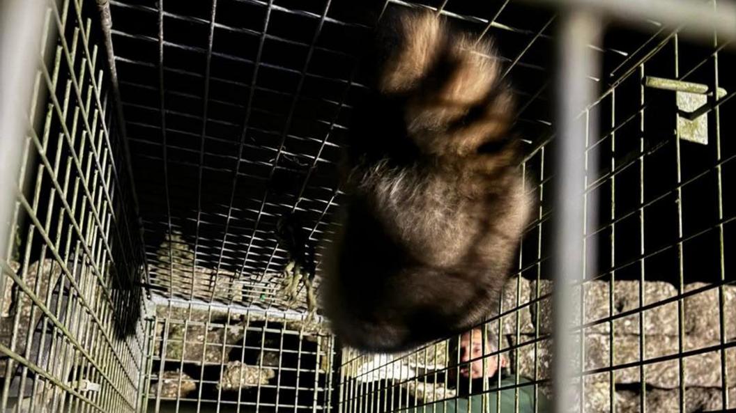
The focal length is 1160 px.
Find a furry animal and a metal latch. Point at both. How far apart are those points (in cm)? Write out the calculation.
Furry animal: at (424, 191), depth ~ 141.4 cm
Metal latch: at (690, 106), depth ~ 133.7 cm
Gap across the image ~ 31.6 cm
Depth gap = 141.4 - 133.7 = 7.7 cm
Total distance = sqrt(gap across the image**2 + depth gap**2) = sqrt(31.6**2 + 7.7**2) = 32.5 cm
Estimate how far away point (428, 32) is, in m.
1.332
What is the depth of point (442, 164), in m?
1.402
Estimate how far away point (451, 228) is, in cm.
143.5
